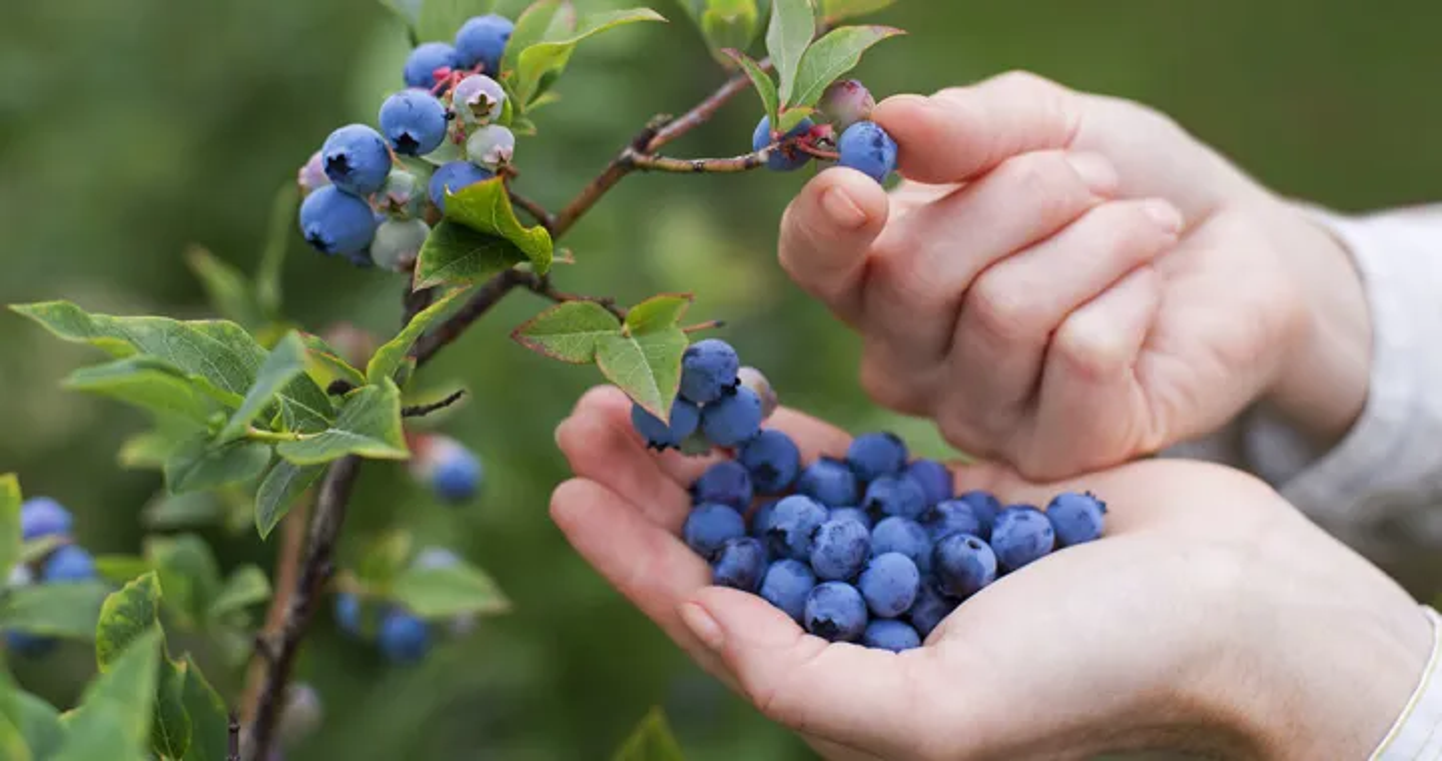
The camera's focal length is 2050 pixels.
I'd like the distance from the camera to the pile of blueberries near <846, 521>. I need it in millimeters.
It's roughly 539mm from the lens.
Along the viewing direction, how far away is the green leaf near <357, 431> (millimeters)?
About 435mm from the camera.
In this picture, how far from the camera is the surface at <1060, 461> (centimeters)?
Around 60.1cm.
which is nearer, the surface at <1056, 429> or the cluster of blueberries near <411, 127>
The cluster of blueberries near <411, 127> is closer.
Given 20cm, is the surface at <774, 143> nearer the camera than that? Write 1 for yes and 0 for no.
0
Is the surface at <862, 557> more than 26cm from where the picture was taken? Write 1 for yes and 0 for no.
1
